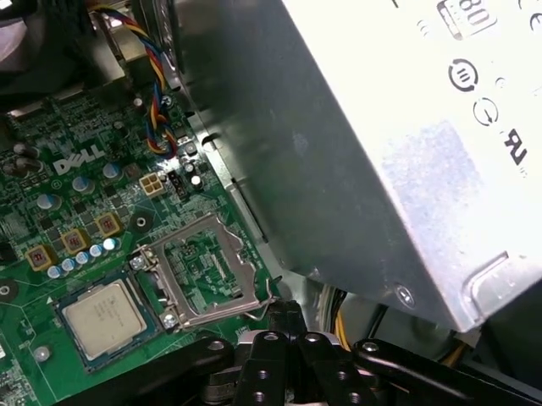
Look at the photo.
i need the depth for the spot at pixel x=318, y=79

approximately 0.061 meters

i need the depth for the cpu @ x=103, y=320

approximately 0.173 meters

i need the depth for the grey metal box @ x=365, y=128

approximately 0.059 meters

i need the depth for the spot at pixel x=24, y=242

approximately 0.175 meters

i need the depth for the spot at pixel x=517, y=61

approximately 0.067 meters

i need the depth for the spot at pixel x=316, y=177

approximately 0.086 meters

